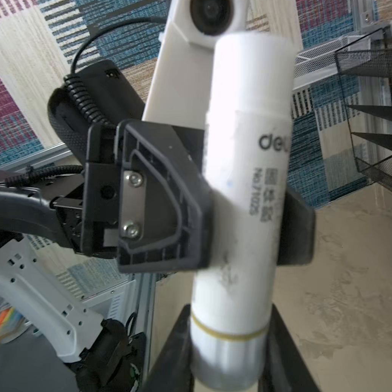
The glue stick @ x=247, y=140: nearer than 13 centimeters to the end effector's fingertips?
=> yes
